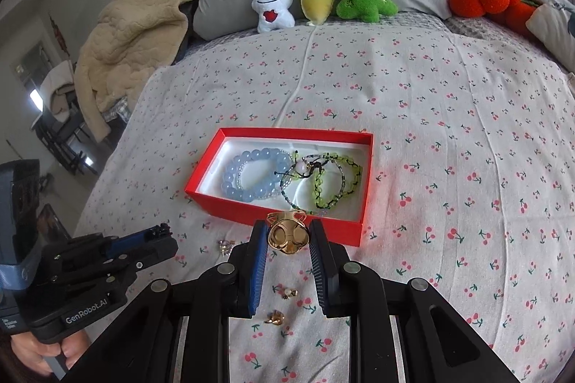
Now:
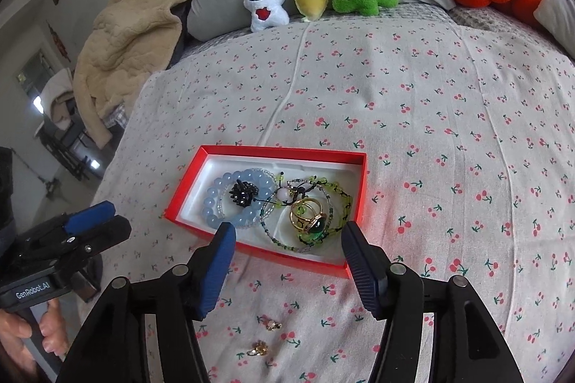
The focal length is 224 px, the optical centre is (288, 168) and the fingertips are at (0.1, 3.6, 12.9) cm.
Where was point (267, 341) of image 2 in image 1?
[283, 310]
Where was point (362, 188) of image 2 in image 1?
[369, 165]
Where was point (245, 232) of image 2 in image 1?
[266, 201]
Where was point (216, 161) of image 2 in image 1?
[234, 142]
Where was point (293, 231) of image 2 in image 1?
[310, 198]
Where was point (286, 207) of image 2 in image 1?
[303, 179]
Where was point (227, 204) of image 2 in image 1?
[246, 178]
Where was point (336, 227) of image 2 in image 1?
[348, 191]
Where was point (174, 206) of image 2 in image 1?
[192, 182]
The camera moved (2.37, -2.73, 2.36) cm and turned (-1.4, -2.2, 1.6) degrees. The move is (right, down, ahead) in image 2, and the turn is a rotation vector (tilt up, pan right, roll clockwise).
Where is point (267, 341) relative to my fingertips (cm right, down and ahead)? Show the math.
Match in image 1: (283, 310)
Lens distortion: too large to triangulate
Depth by eye ≈ 15.1 cm
Right of the camera ≈ -1.8 cm
Down from the camera ≈ 14.9 cm
Offset = (right, down, depth) − fingertips = (-1.8, 14.9, 15.1) − (0.1, 3.6, 12.9) = (-1.9, 11.3, 2.2) cm
Between the fingers? no
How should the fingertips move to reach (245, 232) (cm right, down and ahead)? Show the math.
Match in image 1: (266, 201)
Lens distortion: small
Corrected for the turn = (266, 201) rotated by (1.4, 2.2, -1.6) degrees = (276, 196)
Shift in y = 196 − 232 = -36 px
Pixels from centre = 196 − 168 = 28 px
Depth = (focal length × move down − pixels from centre × move ahead) / shift = (224 × (-2.73) − 28 × 2.36) / (-36) = (-611.52 − 66.08) / (-36) = -677.6 / (-36) = 18.8 cm
Right of the camera ≈ -3.8 cm
Down from the camera ≈ 5.5 cm
Offset = (right, down, depth) − fingertips = (-3.8, 5.5, 18.8) − (0.1, 3.6, 12.9) = (-3.9, 1.9, 5.9) cm
Between the fingers? no
